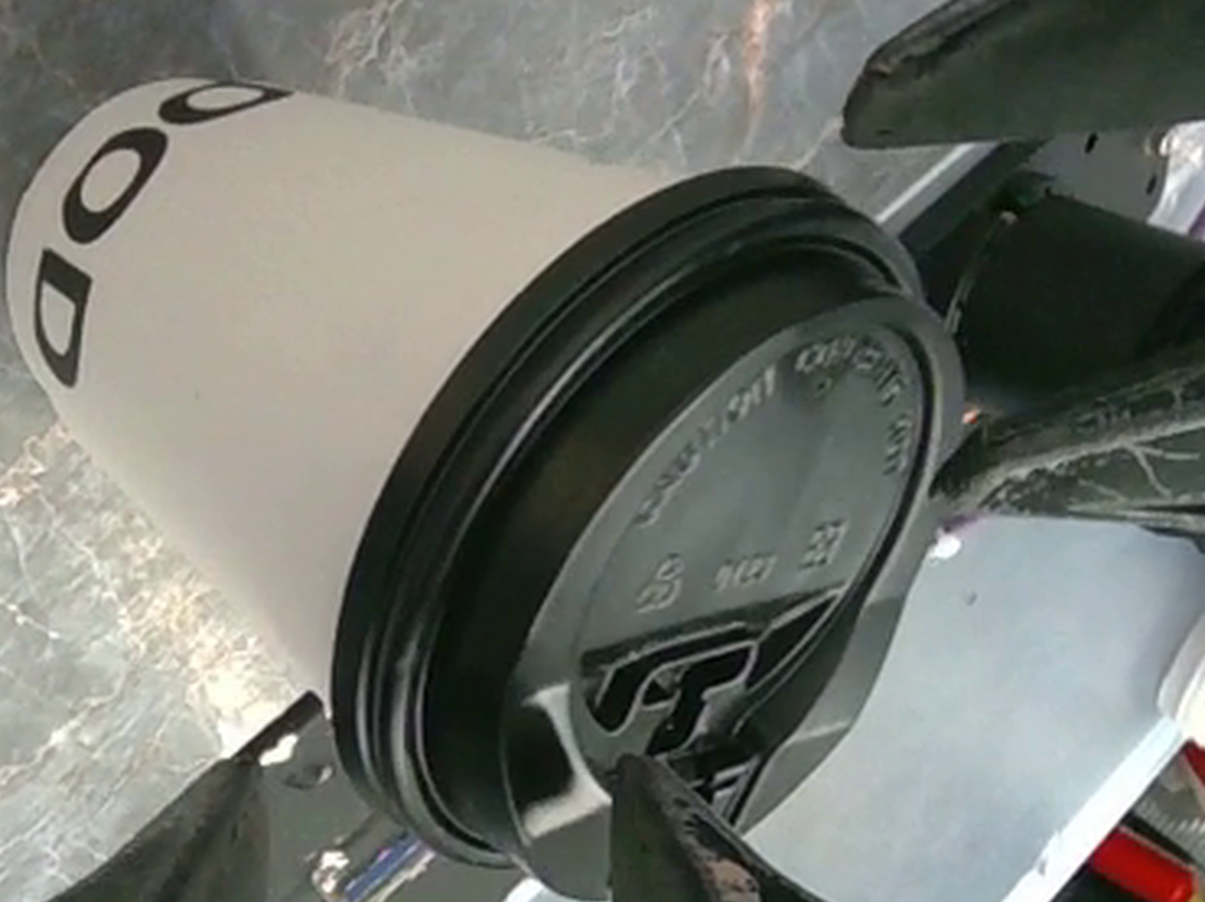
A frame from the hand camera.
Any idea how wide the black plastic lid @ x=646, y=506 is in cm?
~8.1 cm
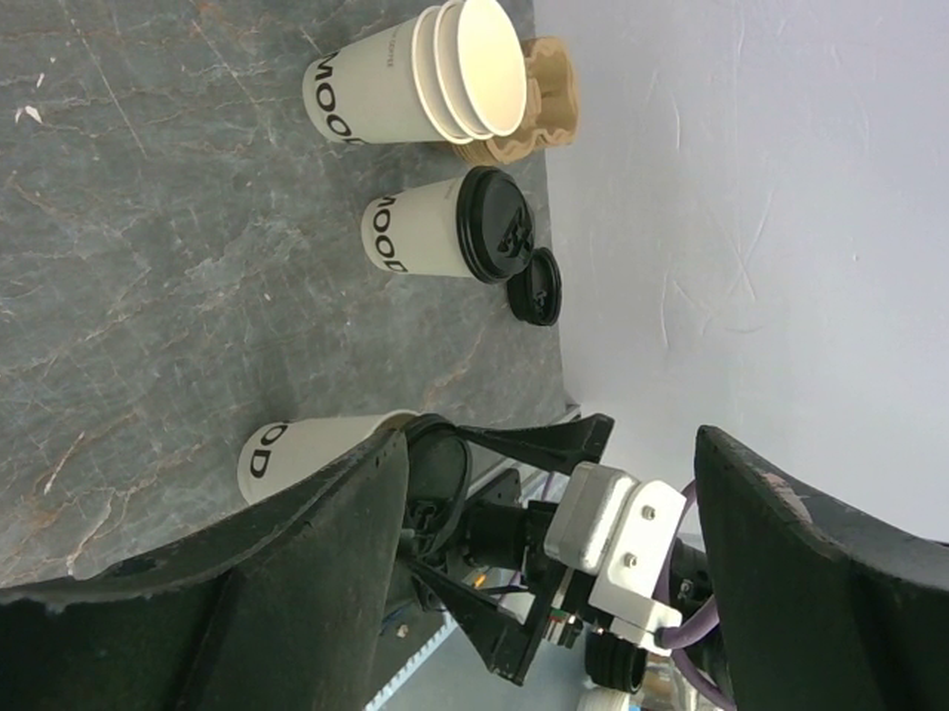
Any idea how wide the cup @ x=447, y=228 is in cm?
~7.2 cm
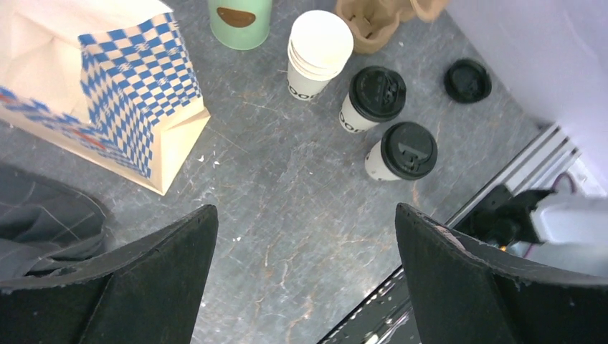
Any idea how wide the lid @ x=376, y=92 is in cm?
~8.6 cm
